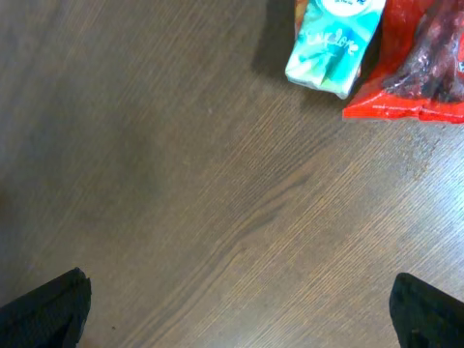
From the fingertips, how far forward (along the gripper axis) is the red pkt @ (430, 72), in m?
0.159 m.
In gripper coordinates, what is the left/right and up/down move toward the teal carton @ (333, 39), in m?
Right: 0.069 m and up: 0.065 m.
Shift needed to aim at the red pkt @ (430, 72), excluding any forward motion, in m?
Right: 0.135 m and up: 0.045 m.
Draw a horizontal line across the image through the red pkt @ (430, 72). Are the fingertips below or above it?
Below.
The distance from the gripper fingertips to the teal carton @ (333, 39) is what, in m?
0.206 m.
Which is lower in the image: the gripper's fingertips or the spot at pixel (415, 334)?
The spot at pixel (415, 334).
